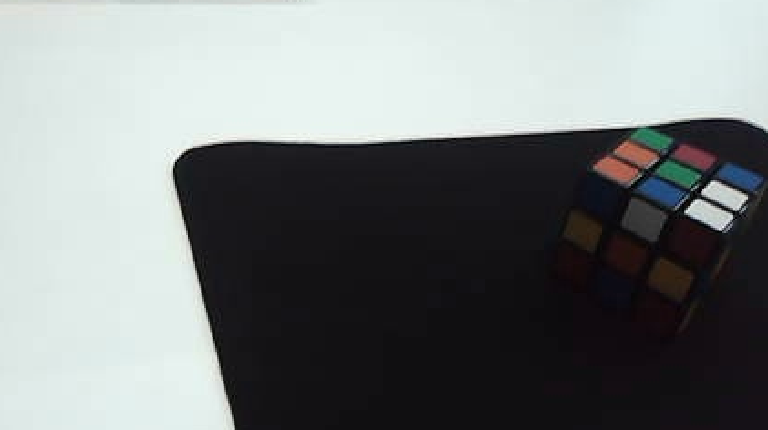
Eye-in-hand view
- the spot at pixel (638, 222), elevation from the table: 5.0 cm
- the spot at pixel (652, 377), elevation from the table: 0.0 cm
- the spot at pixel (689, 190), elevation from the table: 6.2 cm
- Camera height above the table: 24.2 cm
